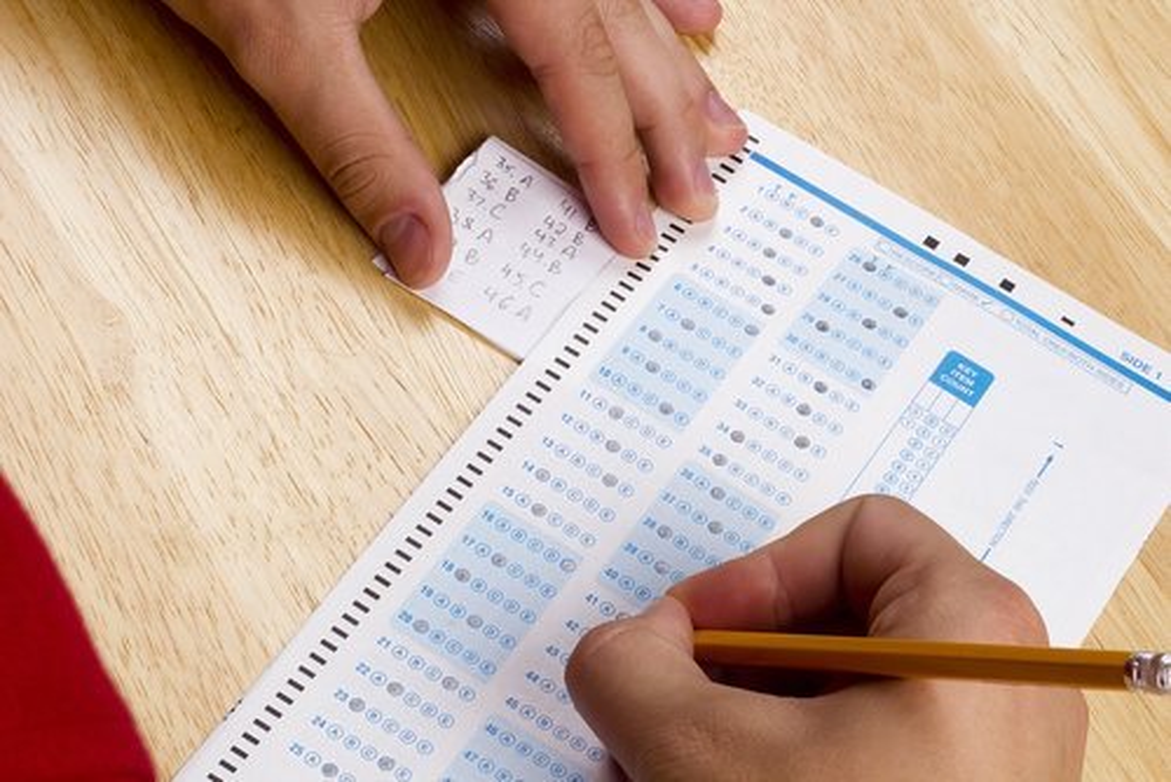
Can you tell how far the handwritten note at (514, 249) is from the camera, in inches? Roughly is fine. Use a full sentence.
The handwritten note at (514, 249) has a depth from the camera of 20 inches.
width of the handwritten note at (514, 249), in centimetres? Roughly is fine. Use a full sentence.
Measured across, the handwritten note at (514, 249) comes to 4 centimetres.
